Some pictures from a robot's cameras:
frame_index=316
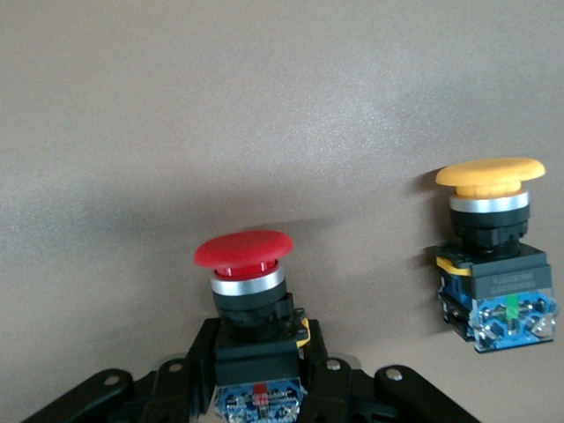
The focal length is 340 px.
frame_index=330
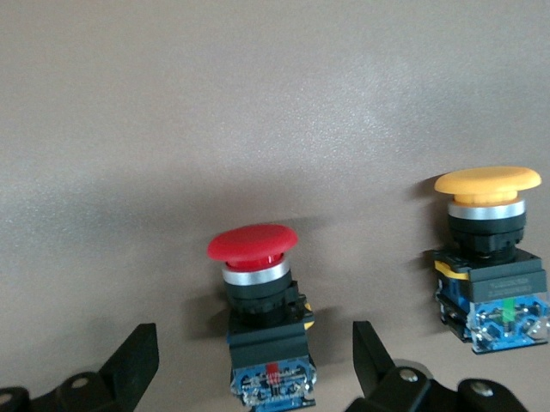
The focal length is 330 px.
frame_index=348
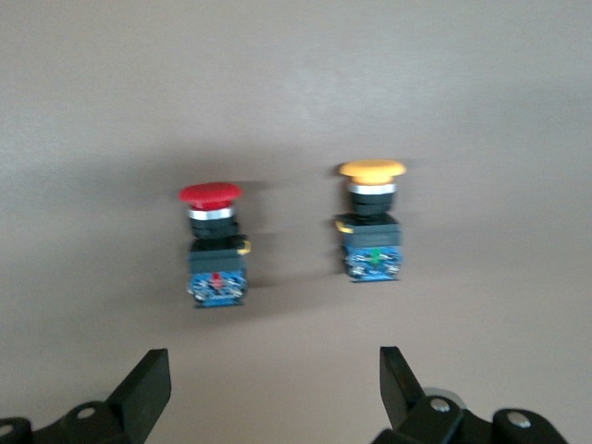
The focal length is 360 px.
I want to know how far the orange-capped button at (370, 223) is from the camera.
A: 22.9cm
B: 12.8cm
A
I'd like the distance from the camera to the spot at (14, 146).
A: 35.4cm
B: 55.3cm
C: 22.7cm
C
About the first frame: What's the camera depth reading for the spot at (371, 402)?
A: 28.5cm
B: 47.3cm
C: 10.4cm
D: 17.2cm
C
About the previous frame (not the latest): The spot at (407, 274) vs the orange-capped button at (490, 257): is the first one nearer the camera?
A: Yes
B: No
B
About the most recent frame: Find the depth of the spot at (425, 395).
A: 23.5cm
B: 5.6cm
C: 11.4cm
C
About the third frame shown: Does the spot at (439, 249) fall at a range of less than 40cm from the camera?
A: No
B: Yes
B
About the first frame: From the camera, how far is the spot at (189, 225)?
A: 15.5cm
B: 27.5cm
A
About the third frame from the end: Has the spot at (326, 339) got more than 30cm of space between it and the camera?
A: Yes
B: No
B
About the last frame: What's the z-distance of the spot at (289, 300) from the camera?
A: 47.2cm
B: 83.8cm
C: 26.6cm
C
